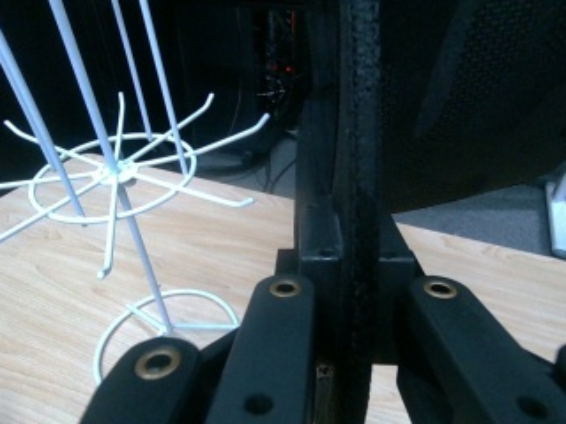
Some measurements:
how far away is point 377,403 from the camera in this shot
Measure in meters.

0.331 m

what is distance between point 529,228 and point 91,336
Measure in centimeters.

153.9 cm

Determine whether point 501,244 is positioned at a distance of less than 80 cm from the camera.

No

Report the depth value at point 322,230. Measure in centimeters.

8.9 cm

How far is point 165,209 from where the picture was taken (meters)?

0.563 m

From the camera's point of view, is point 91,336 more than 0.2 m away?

Yes

